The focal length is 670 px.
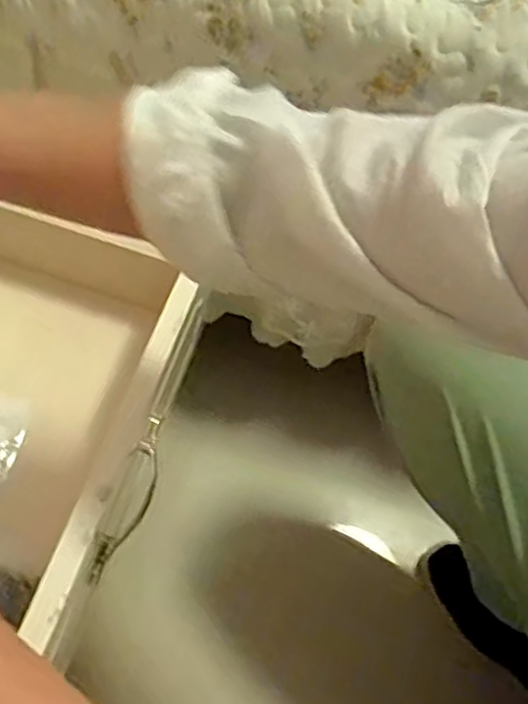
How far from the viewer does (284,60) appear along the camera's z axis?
51.3cm

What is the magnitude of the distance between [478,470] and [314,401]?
0.303 meters

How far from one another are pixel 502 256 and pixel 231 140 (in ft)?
0.423

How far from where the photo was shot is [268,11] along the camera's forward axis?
49.2cm

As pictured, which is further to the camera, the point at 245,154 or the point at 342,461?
the point at 342,461

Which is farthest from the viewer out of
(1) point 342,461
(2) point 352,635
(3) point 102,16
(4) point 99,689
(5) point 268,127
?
(1) point 342,461

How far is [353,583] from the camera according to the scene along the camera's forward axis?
0.725m

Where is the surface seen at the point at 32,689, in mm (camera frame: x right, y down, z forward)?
(-105, 148, 299)

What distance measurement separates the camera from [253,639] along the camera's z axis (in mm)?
688

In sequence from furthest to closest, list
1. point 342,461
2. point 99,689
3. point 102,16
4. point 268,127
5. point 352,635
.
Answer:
point 342,461 → point 352,635 → point 99,689 → point 102,16 → point 268,127

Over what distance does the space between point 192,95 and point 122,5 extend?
264mm

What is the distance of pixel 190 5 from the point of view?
0.495m

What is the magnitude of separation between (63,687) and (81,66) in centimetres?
46.8

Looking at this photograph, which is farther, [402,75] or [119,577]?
[119,577]

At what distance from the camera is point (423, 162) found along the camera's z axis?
0.908 feet

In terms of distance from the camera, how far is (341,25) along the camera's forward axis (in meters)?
0.493

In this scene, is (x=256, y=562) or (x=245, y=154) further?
(x=256, y=562)

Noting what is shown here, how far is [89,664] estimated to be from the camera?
62.7cm

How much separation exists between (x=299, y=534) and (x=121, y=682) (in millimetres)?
227

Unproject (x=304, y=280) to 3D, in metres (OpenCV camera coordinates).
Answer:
(0.017, -0.037, 0.332)

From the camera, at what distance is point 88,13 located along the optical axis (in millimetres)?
502

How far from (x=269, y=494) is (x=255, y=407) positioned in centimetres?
9.8

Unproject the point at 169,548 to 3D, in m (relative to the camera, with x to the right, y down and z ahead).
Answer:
(-0.103, 0.200, 0.702)
